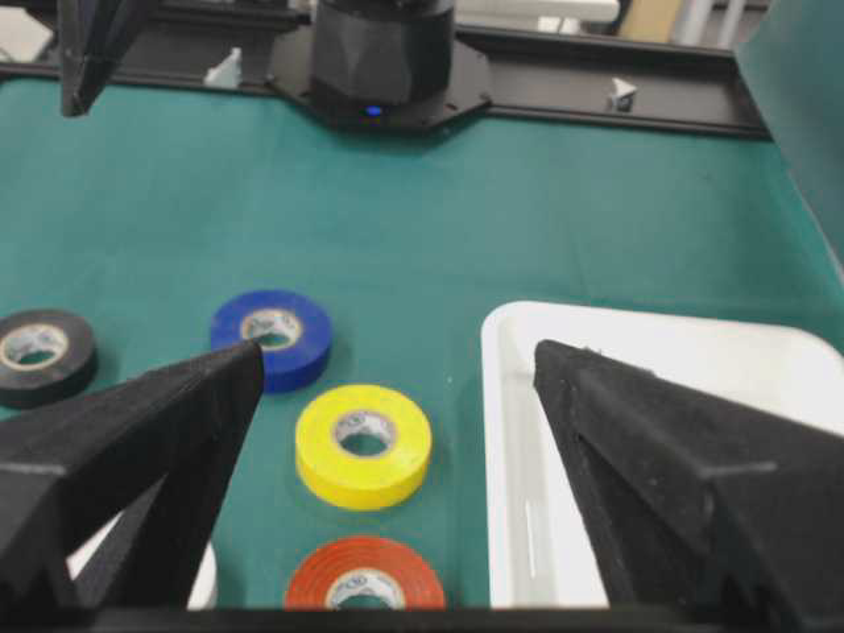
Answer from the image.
(1) Tell me the actual length of the red tape roll seen at [359, 566]. Use mm. A rough figure will do. Say it as you would aloud.
Solution: sixty-six millimetres
(2) the yellow roll seen at [373, 482] how wide
Use mm. A rough figure will do. Say it as you would aloud.
Solution: seventy-two millimetres
(3) Let's figure out how wide the red tape roll seen at [359, 566] is. Use mm. A rough figure will do. Say it as you would aloud.
Solution: twenty-seven millimetres
